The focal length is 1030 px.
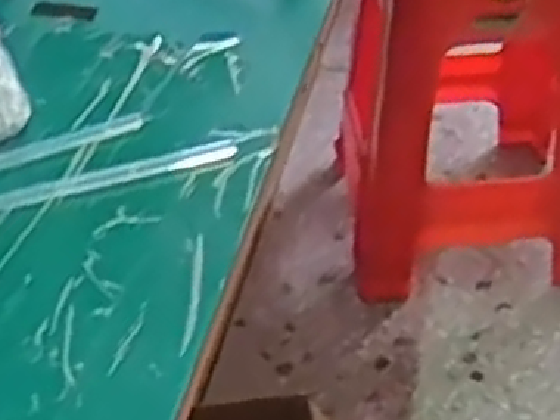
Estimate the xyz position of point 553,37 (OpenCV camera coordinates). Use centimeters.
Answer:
(38.4, -24.3, 142.7)

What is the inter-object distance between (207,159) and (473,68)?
1162 mm

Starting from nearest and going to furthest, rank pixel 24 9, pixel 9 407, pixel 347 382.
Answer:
pixel 9 407 → pixel 24 9 → pixel 347 382

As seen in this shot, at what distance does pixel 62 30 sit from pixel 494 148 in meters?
1.231

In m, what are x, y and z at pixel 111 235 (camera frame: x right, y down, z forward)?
(-0.084, 0.013, 0.531)

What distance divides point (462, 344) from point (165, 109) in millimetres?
948

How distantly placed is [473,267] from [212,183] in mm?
1052

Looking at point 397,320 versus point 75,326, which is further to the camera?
point 397,320

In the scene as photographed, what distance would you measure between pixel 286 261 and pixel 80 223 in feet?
3.628

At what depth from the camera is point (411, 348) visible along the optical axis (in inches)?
57.53

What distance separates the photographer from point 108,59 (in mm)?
651

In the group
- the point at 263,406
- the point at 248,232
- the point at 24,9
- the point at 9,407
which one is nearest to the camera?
the point at 9,407

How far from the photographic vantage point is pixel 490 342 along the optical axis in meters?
1.474

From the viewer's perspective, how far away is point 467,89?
67.95 inches

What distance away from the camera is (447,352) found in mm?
1455

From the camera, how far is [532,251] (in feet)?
4.951

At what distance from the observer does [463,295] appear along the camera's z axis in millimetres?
1544

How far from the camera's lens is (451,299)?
1.546 metres

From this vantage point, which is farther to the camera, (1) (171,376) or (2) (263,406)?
(2) (263,406)

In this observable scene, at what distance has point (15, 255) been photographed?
52.3cm

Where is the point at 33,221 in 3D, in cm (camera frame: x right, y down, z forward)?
(-12.6, 0.6, 54.9)

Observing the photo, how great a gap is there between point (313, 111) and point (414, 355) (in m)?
0.619
